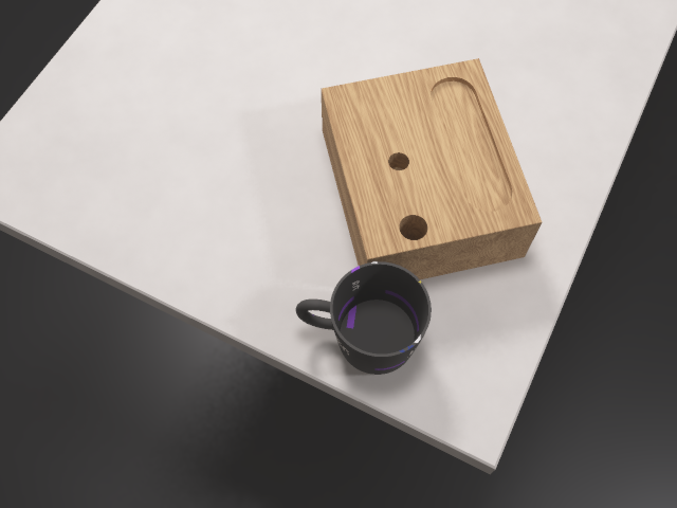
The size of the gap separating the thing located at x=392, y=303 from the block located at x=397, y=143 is 0.4 centimeters.
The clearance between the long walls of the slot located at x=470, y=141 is 4.4 centimeters.
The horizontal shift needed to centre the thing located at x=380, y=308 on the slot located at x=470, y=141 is 18.7 centimeters.
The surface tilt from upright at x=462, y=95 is 90°.
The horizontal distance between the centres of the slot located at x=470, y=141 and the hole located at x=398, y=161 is 7.1 centimeters.
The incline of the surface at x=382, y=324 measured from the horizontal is 0°.
